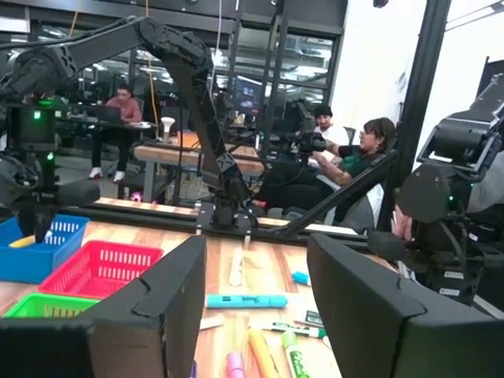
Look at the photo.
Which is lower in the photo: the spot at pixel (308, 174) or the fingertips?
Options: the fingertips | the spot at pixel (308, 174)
the fingertips

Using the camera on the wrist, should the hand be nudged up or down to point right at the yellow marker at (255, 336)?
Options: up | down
down

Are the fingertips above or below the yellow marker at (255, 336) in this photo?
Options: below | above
above

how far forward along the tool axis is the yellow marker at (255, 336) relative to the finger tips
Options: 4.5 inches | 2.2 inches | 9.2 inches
9.2 inches

